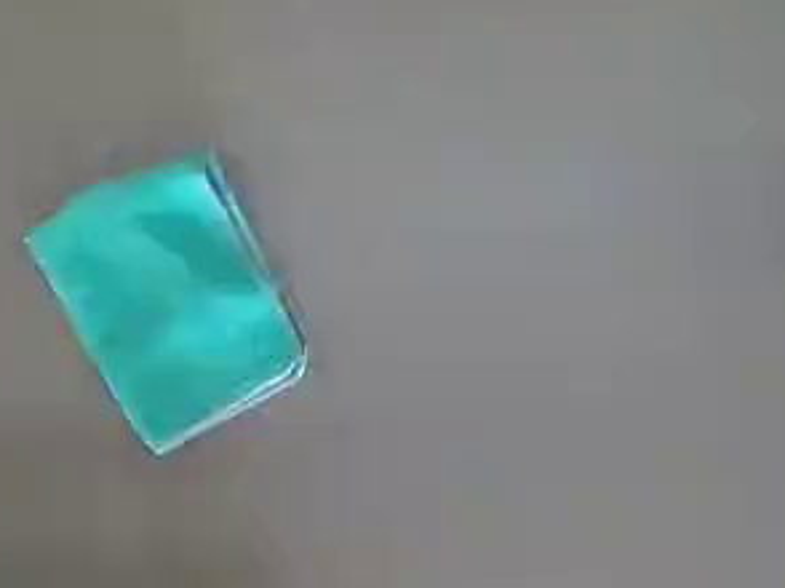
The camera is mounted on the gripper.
At what distance from the camera does the green cloth appear?
Answer:
It's roughly 590 millimeters from the lens.
Check whether the width of the green cloth is under 70 millimeters. Yes or no?
Answer:
no
